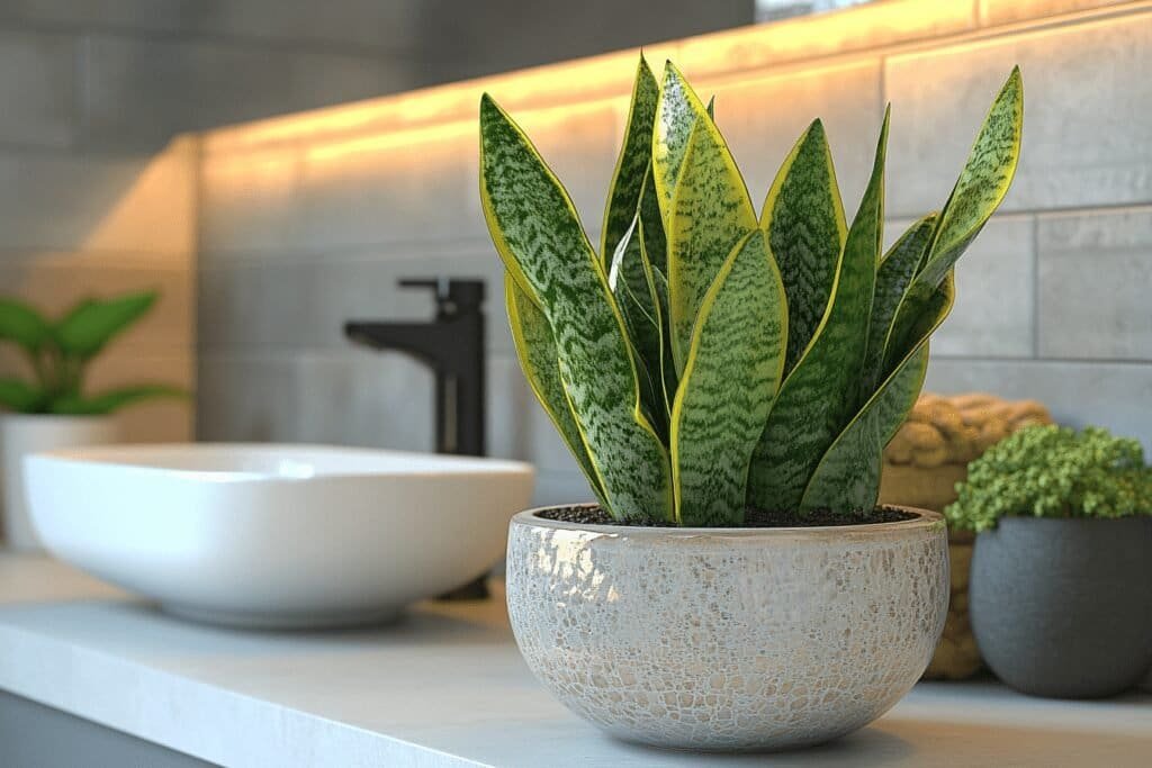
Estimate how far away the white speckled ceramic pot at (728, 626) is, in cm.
157.0
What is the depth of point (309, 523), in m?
2.083
